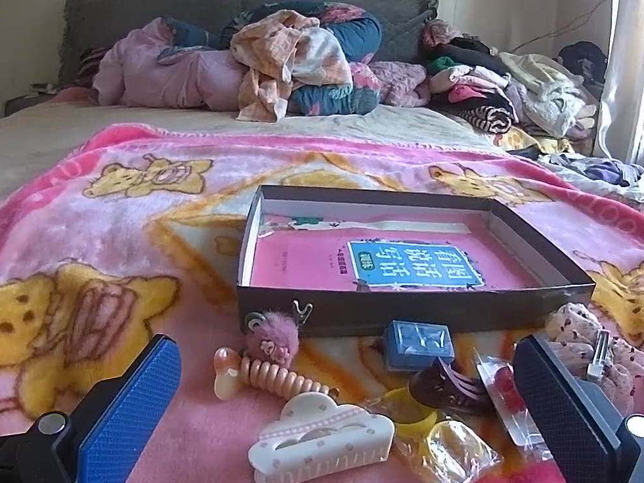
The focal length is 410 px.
Taking depth into account, what's the distance between the thing at [601, 354] and the brown comb clip at [445, 387] in centimetres? 11.4cm
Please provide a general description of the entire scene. The photo shows a bed in a softly lit room, with a pink blanket bearing yellow cartoon animals spread across it. A shallow open box and an assortment of small accessories lie in the foreground, between two blue-padded gripper fingers. Bundled bedding and a heap of clothes are piled at the far end of the bed.
width of the pink fuzzy charm at [274, 341] in centimetres? 3.3cm
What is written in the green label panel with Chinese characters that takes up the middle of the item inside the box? The large panel bearing the Chinese characters is blue rather than green, and it appears to include the characters for "speaking" and "writing".
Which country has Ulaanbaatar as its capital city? Mongolia
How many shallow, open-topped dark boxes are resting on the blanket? There is one shallow, open-topped dark box on the blanket.
